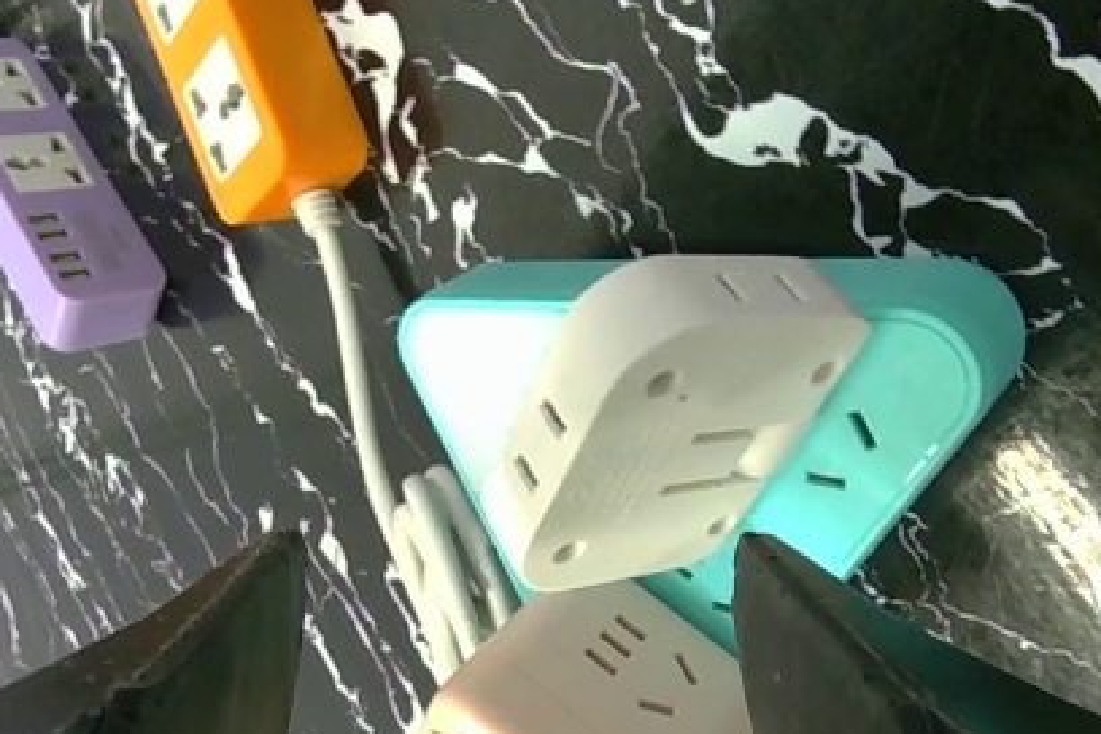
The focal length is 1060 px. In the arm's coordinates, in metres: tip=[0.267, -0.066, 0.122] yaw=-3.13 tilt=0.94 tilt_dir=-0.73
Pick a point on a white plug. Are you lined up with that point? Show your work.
White plug: pixel (689, 371)
Spot straight below the gripper: (732, 465)
Error right in the image ≈ 0.005 m, ignoring height (the point only appears left of the landing spot because of the viewpoint)
Error up in the image ≈ 0.021 m
Image right, in the arm's axes = (cos(yaw), sin(yaw)) = (cos(-3.13), sin(-3.13)) = (-1.000, -0.012)
Image up, in the arm's axes = (-sin(yaw), cos(yaw)) = (0.012, -1.000)
Move = error right × image right + error up × image up = 0.005 × (-1.000, -0.012) + 0.021 × (0.012, -1.000) = (-0.005, -0.021) m
Target = tip + move = (0.267, -0.066) + (-0.005, -0.021) = (0.262, -0.087) m
Length of the move = √((-0.005)² + (-0.021)²) = 0.022 m
Lined up (within 0.02 m)? 0.022 ≥ 0.02, so no
